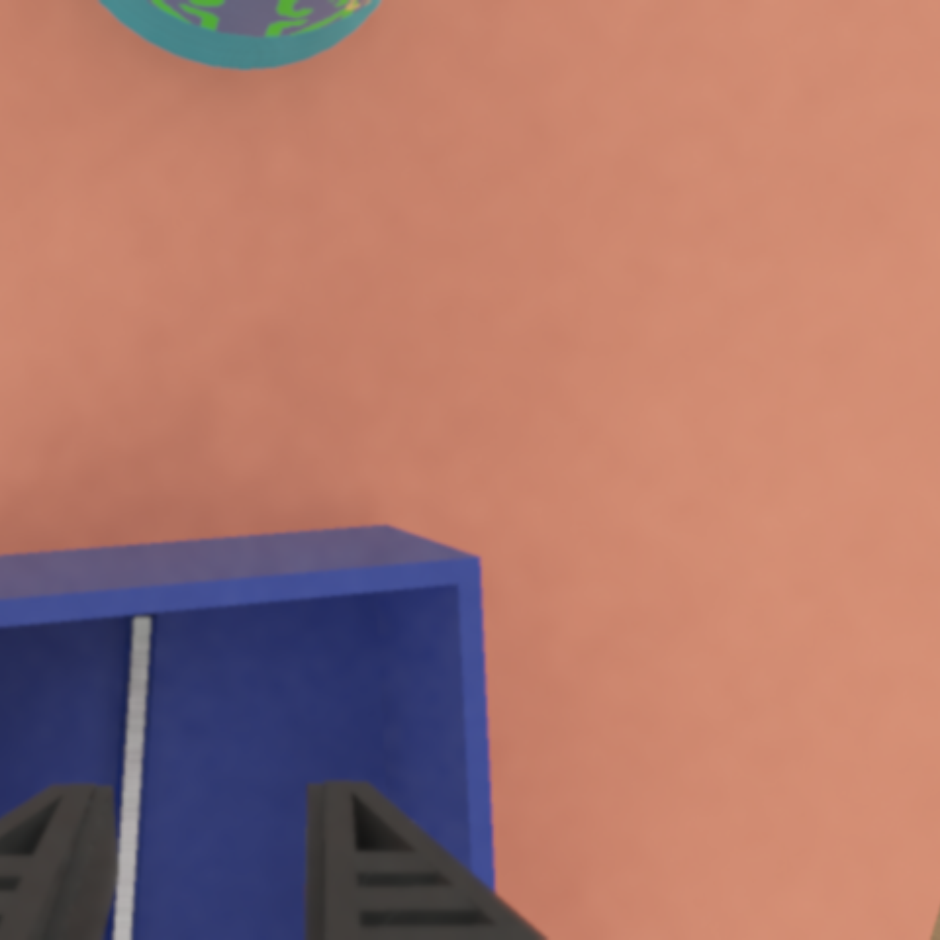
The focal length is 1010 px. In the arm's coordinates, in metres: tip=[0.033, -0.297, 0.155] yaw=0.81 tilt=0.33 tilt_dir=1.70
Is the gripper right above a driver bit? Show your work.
Driver bit: at (132, 772)
Spot straight below the gripper: (160, 645)
Offset right in the picture ≈ -0.005 m
Offset up in the picture ≈ -0.019 m
Picture right, in the arm's axes = (cos(yaw), sin(yaw)) = (cos(0.81), sin(0.81)) = (0.689, 0.724)
Picture up, in the arm's axes = (-sin(yaw), cos(yaw)) = (-0.724, 0.689)
Move = offset right * picture right + offset up * picture up = -0.005 * (0.689, 0.724) + (-0.019) * (-0.724, 0.689) = (0.010, -0.017) m
Target = tip + move = (0.033, -0.297) + (0.010, -0.017) = (0.043, -0.314) m
Length of the move = sqrt(0.010^2 + (-0.017)^2) = 0.01972 m
Lined up (within 0.02 m)? 0.01972 < 0.02, so yes
